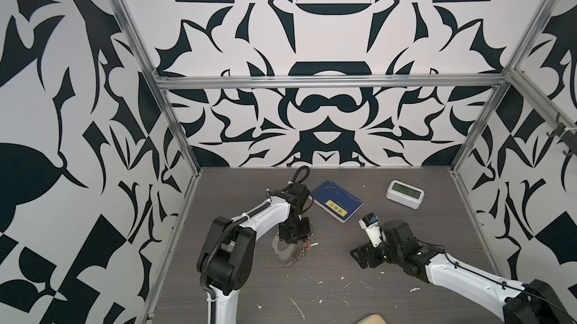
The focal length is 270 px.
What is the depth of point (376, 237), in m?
0.784
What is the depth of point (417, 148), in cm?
119.8
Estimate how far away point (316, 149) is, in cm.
121.0
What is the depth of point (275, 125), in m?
1.108
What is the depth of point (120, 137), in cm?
80.0
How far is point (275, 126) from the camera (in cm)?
111.2
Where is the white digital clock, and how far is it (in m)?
(412, 196), 1.070 m
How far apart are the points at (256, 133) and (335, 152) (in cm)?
34.8
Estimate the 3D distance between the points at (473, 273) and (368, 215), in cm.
31.3
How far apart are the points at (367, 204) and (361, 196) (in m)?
0.043
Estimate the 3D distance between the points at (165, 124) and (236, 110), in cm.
27.6
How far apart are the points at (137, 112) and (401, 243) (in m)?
0.897
